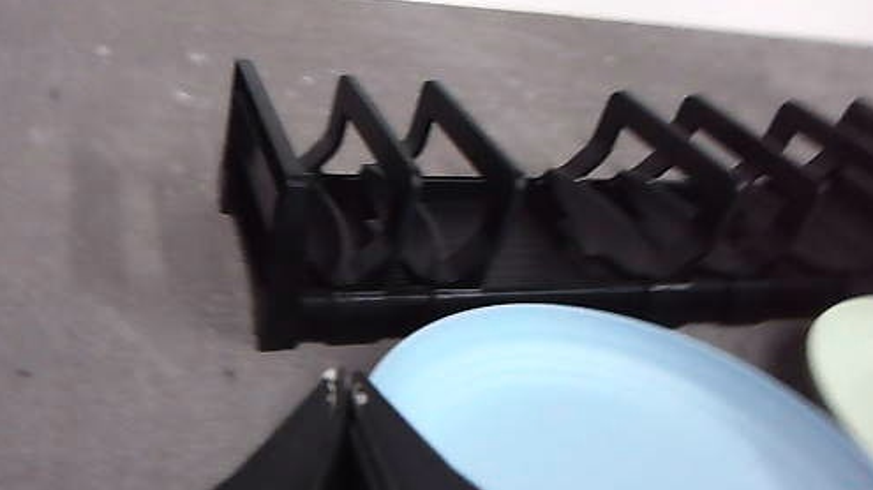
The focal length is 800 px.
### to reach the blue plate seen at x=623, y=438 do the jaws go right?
Yes.

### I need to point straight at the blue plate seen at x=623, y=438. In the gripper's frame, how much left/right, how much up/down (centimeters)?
Right by 11.1 cm; down by 11.5 cm.

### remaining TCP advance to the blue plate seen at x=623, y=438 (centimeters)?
Roughly 15.7 cm.

